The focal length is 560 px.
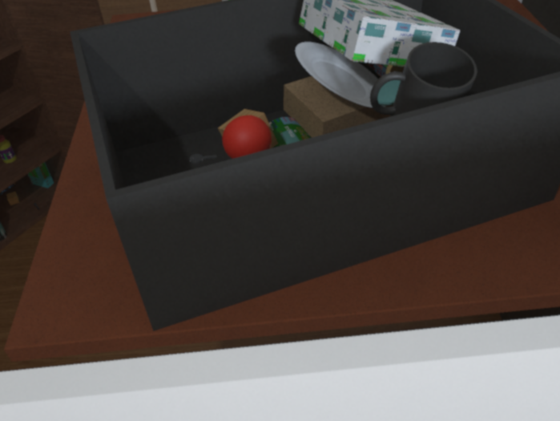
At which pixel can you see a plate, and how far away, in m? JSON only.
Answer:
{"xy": [337, 72], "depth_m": 0.857}

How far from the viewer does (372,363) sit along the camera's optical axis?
0.989ft

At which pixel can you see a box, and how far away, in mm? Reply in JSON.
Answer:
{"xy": [370, 26], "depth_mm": 725}

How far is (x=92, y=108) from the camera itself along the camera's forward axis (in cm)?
67.0

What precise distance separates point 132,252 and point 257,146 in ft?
0.75

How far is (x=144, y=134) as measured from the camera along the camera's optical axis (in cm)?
96.8

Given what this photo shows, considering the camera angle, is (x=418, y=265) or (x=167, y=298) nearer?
(x=167, y=298)

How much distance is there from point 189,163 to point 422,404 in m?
0.68

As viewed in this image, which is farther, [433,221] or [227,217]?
[433,221]

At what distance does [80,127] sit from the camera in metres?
1.04

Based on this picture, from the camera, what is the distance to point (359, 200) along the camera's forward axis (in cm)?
68.0

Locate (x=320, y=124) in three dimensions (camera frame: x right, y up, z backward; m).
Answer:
(0.060, 0.125, -0.821)

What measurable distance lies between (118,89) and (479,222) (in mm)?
589

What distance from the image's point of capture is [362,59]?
746 mm

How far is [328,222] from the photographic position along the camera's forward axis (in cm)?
68.5

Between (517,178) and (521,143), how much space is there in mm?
62

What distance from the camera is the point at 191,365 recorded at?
1.007 feet

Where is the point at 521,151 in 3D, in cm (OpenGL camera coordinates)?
(31.5, 7.6, -73.1)

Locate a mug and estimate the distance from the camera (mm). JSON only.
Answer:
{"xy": [433, 70], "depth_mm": 732}
